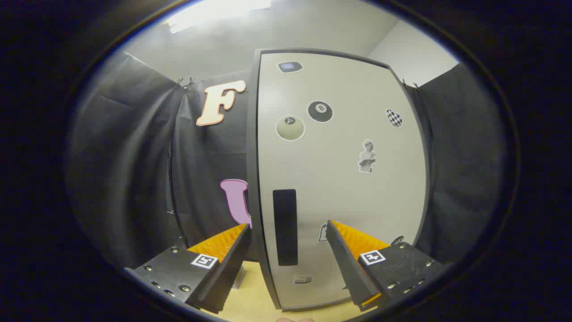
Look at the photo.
[INFO] range the bust statue sticker seen at (367, 155) to the cabinet door seen at (339, 179): 5.6 centimetres
[INFO] the small dark sticker seen at (290, 67)–the pale ball sticker seen at (290, 128) distance: 13.3 centimetres
[INFO] measured depth of the small dark sticker seen at (290, 67): 18.8 centimetres
[INFO] depth of the cabinet door seen at (339, 179): 17.3 centimetres
[INFO] 3D distance between the black eight-ball sticker seen at (319, 111) and the checkered heart sticker seen at (394, 118): 13.6 centimetres
